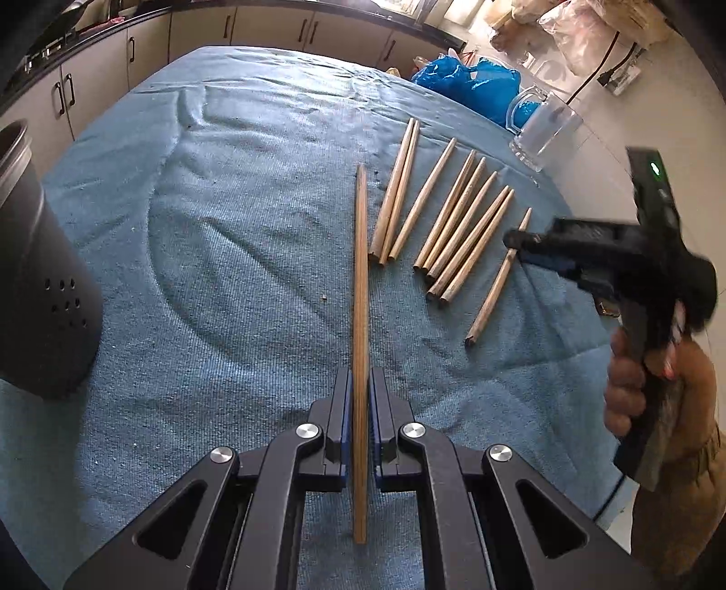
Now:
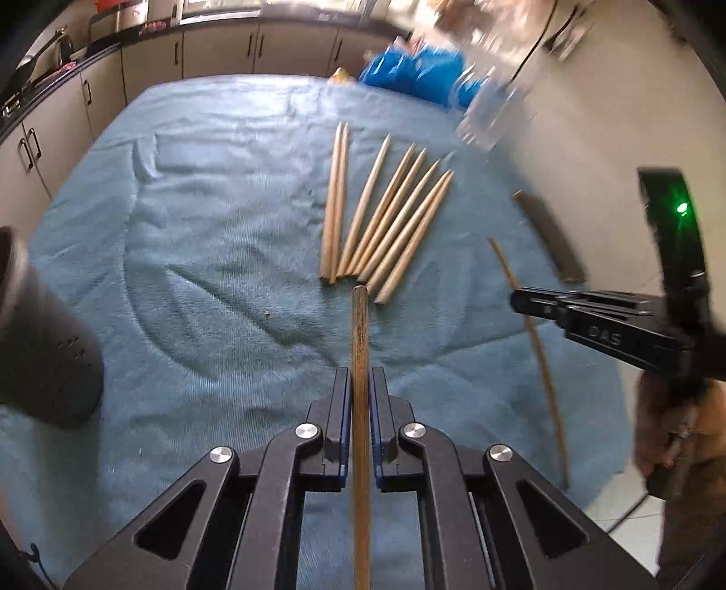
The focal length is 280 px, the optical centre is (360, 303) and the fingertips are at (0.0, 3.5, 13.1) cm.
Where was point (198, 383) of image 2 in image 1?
[225, 367]
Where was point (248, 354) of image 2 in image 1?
[296, 341]
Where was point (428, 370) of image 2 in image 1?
[488, 385]
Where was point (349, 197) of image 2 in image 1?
[411, 186]
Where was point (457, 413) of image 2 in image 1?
[511, 435]
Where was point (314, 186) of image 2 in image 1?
[380, 168]
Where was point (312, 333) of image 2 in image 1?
[375, 328]
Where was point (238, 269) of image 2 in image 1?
[293, 237]
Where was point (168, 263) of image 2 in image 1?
[207, 215]
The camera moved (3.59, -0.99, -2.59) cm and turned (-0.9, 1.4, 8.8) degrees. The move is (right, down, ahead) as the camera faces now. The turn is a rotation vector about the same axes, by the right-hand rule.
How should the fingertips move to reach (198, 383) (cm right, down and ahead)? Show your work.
Same point in image 1: (225, 367)
Lens distortion: too large to triangulate
Estimated depth ≈ 13.7 cm
Right of the camera ≈ -9.4 cm
Down from the camera ≈ 4.6 cm
From the fingertips = (right, down, depth) − fingertips = (-9.4, 4.6, 13.7) − (0.0, 3.5, 13.1) = (-9.4, 1.1, 0.6) cm
Between the fingers? no
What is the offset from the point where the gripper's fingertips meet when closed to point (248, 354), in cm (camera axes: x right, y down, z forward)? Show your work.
Same point in image 1: (296, 341)
Lens distortion: too large to triangulate
Estimated depth ≈ 15.5 cm
Right of the camera ≈ -6.7 cm
Down from the camera ≈ 3.0 cm
From the fingertips = (right, down, depth) − fingertips = (-6.7, 3.0, 15.5) − (0.0, 3.5, 13.1) = (-6.7, -0.5, 2.4) cm
Between the fingers? no
